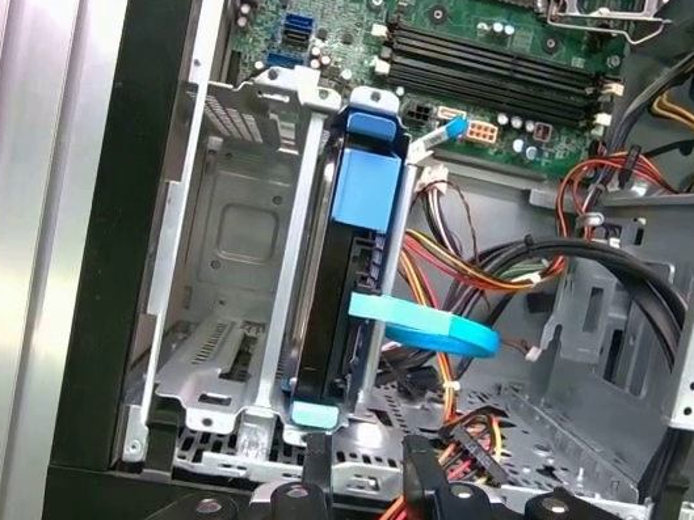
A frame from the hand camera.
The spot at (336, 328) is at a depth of 19.1 cm.
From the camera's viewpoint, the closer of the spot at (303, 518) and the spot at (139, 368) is the spot at (303, 518).
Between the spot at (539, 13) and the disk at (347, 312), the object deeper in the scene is the spot at (539, 13).
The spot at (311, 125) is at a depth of 18.2 cm.
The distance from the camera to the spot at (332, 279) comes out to 18.9 cm.
